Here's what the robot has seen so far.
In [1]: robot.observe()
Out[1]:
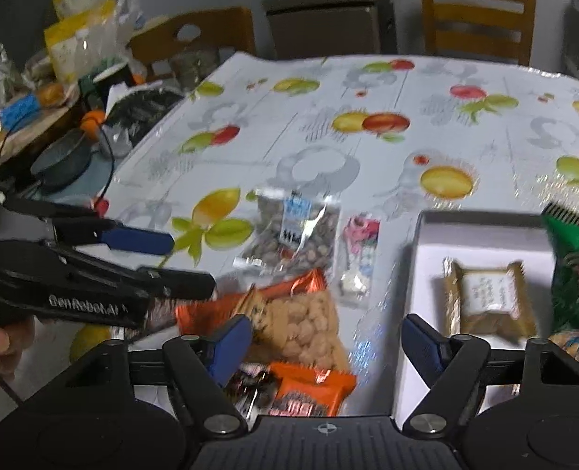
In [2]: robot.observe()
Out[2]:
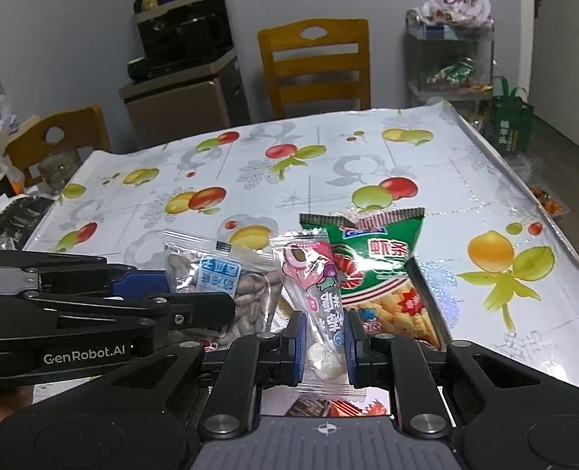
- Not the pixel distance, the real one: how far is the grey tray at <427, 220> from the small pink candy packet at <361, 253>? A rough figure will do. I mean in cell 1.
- I get 6 centimetres.
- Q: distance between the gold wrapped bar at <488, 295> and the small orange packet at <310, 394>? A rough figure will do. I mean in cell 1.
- About 13 centimetres.
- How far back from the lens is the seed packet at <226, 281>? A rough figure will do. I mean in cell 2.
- Maybe 20 centimetres.
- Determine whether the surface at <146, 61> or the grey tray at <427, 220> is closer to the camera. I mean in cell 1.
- The grey tray at <427, 220> is nearer the lens.
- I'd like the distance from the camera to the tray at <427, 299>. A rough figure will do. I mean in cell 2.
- About 26 centimetres from the camera.
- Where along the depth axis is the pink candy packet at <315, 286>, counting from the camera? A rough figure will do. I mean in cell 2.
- Depth: 17 centimetres.
